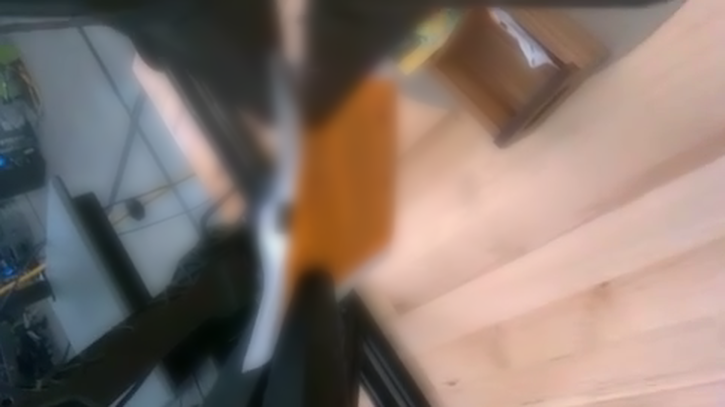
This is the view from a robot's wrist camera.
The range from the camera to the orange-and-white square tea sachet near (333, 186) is 12.6cm.
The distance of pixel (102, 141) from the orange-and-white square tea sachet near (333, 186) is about 368.4cm.
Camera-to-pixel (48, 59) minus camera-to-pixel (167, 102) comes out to 268.9cm.
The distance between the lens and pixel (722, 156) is 31.0cm.
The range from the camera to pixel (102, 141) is 329.9cm.
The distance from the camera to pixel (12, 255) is 509.0cm.
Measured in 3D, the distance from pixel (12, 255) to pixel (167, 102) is 563.8cm.
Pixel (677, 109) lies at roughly 31.6cm from the camera.
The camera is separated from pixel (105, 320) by 90.6cm.
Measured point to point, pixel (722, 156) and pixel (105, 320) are 96.5cm apart.
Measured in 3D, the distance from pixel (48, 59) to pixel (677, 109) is 414.3cm.
